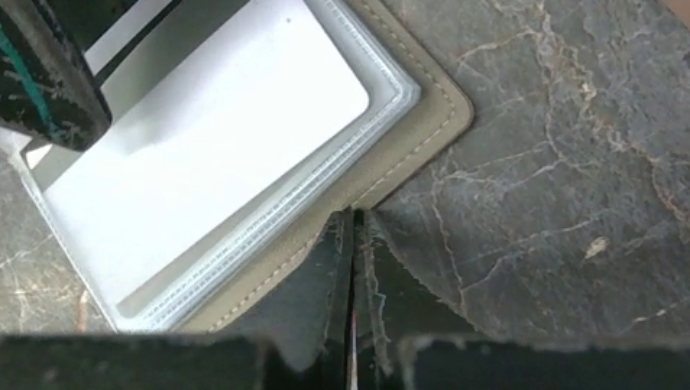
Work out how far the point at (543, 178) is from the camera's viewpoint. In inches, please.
That's 5.5 inches.
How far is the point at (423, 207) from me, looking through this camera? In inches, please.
5.9 inches, roughly.
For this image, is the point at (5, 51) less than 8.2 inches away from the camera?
yes
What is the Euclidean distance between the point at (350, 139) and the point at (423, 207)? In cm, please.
Around 2.4 centimeters, point to point.
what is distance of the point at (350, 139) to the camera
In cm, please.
Somewhere near 14.3 centimeters.
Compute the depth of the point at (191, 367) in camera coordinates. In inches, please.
Its depth is about 1.3 inches.
